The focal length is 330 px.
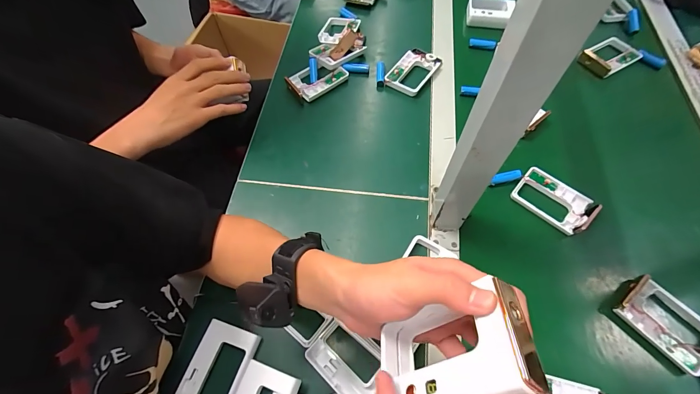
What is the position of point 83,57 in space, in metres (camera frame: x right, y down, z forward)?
(-0.420, -0.218, 0.513)

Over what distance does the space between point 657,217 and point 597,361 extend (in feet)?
0.779

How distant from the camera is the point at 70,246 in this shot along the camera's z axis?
0.757ft

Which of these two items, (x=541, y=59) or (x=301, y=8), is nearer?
(x=541, y=59)

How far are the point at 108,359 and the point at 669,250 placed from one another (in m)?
0.666

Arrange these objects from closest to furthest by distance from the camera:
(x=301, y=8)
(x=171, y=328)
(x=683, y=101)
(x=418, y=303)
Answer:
(x=418, y=303) < (x=171, y=328) < (x=683, y=101) < (x=301, y=8)

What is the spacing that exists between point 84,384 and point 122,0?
67.4 cm

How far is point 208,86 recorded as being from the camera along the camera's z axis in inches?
18.99

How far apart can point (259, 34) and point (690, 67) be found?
1.286 m

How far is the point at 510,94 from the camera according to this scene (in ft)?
0.797

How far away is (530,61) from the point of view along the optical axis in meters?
0.216

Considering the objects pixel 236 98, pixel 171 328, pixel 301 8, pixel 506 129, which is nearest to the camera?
pixel 506 129

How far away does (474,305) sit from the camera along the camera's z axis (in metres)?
0.181

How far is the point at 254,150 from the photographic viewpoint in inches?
21.86

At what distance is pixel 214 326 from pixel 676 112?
0.803 metres

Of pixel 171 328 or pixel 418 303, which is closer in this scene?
pixel 418 303

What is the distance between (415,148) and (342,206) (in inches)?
6.06

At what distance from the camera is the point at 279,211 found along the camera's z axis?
516 millimetres

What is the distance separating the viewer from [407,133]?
547 millimetres

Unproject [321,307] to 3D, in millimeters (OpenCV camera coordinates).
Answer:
(-24, 93, 276)

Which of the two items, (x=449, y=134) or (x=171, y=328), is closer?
(x=171, y=328)

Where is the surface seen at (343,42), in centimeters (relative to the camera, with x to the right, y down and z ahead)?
(-1.3, -29.8, 63.0)

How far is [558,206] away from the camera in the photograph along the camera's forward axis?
479mm
